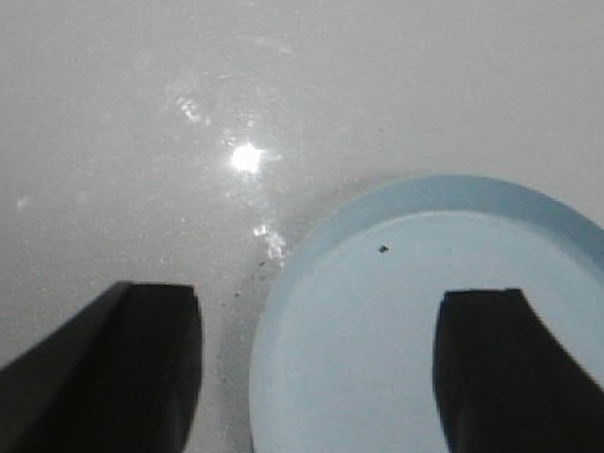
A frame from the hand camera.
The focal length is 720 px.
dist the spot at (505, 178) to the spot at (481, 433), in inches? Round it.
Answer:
Roughly 11 in in a straight line.
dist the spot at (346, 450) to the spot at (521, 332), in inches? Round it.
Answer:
Roughly 8 in in a straight line.
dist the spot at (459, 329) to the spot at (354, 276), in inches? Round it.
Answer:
Roughly 9 in in a straight line.
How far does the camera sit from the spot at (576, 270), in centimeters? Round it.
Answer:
It's roughly 33 cm from the lens.
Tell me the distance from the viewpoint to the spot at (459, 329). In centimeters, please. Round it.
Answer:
Approximately 10 cm.
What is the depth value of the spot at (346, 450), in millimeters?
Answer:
Around 295 mm.
